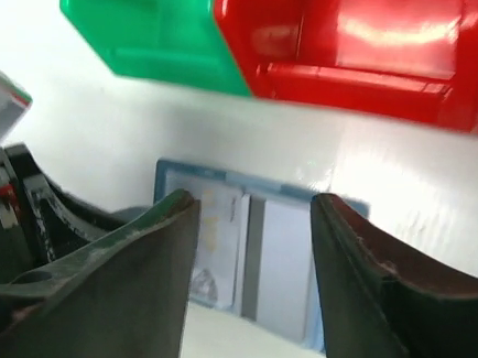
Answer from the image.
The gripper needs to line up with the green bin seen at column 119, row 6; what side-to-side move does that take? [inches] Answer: Probably 3.7 in left.
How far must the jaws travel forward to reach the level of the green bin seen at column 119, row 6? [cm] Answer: Something like 18.0 cm.
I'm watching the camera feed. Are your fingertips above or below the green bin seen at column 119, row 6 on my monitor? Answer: In the 2D image, the fingertips are below the green bin seen at column 119, row 6.
